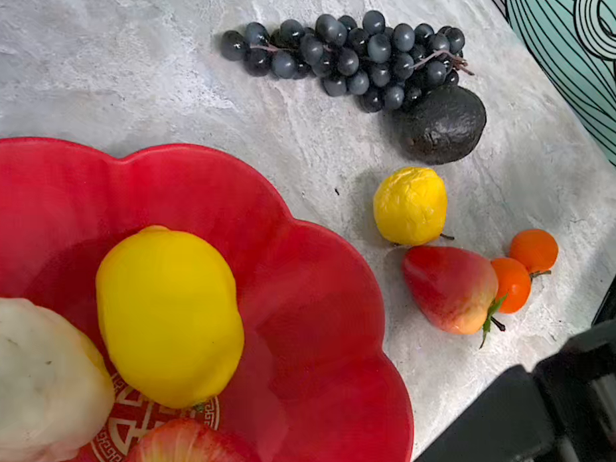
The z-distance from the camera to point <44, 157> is 24.7 centimetres.
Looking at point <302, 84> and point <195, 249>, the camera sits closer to point <195, 249>.
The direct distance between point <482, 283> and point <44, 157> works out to 25.1 centimetres.
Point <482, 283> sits 29.7 centimetres from the camera.
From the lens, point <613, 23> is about 51.2 centimetres away.
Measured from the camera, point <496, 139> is 44.3 centimetres away.
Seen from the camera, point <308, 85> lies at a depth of 38.6 centimetres.
